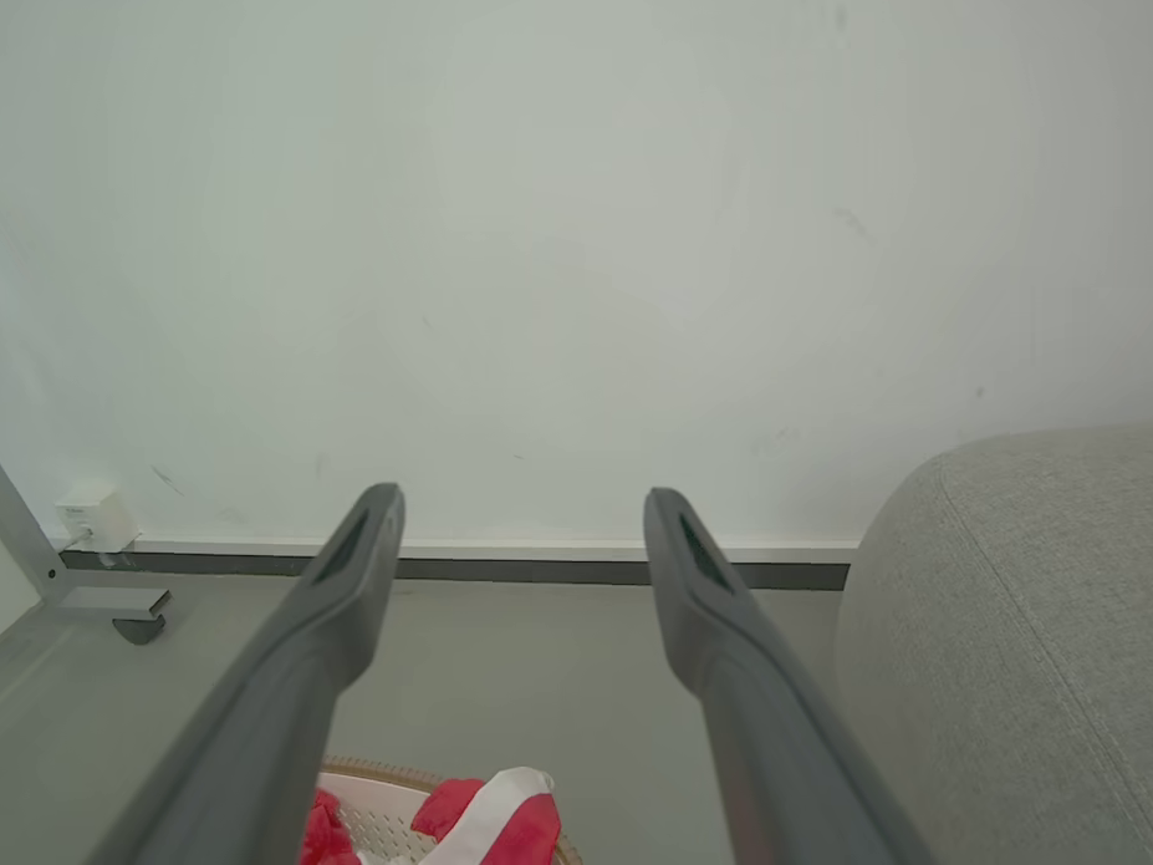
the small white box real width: 10 cm.
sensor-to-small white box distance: 90 cm.
